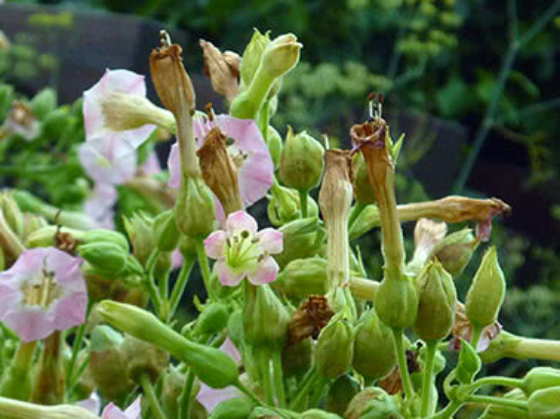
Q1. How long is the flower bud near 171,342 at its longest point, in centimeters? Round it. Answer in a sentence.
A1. I'd guess 4 cm.

